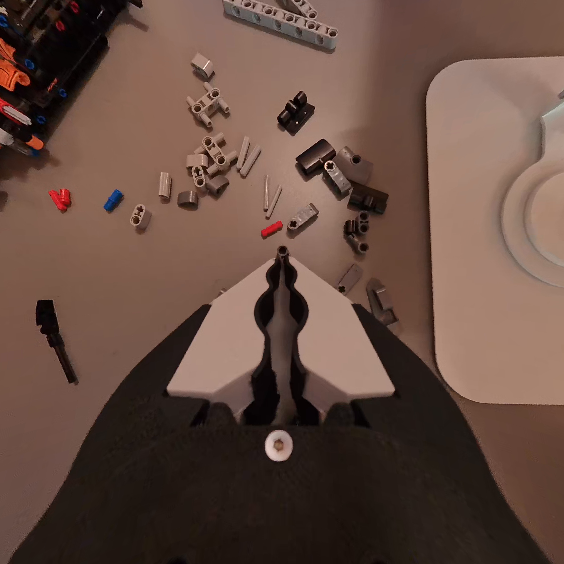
Query: Estimate how far from the lens the surface at (450, 161) is.
Result: Around 0.158 m
Query: the depth at the surface at (20, 123)?
Result: Around 0.153 m
Query: What's the camera depth reading for the surface at (411, 229)?
Result: Around 0.160 m
Query: 0.31 m — is the surface at (527, 197) closer than that to the camera? True or false?
Result: True
Query: Please tell me the depth of the surface at (227, 403) as seen from the camera.
Result: Around 0.065 m
